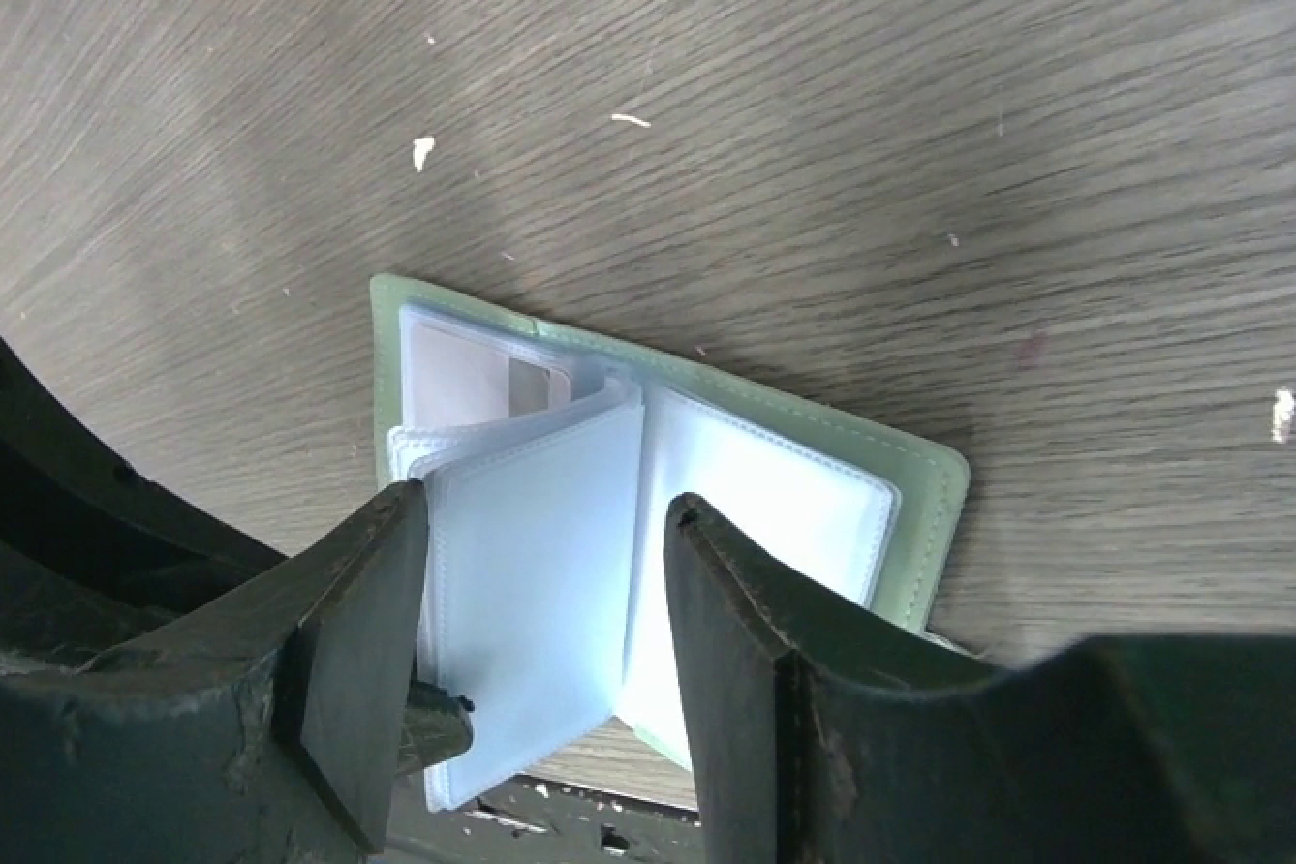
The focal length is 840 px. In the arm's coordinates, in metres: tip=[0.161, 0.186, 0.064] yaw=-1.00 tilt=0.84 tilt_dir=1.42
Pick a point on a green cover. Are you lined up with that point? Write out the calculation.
Green cover: pixel (921, 465)
Where the gripper would land if it went straight down: (694, 428)
Offset right in the image ≈ 0.047 m
Offset up in the image ≈ 0.003 m
Image right, in the arm's axes = (cos(yaw), sin(yaw)) = (cos(-1.00), sin(-1.00)) = (0.540, -0.841)
Image up, in the arm's axes = (-sin(yaw), cos(yaw)) = (0.841, 0.540)
Move = offset right · image right + offset up · image up = 0.047 · (0.540, -0.841) + 0.003 · (0.841, 0.540) = (0.028, -0.038) m
Target = tip + move = (0.161, 0.186) + (0.028, -0.038) = (0.189, 0.148) m
Distance to move = √(0.028² + (-0.038)²) = 0.047 m
Lined up (within 0.02 m)? 0.047 ≥ 0.02, so no
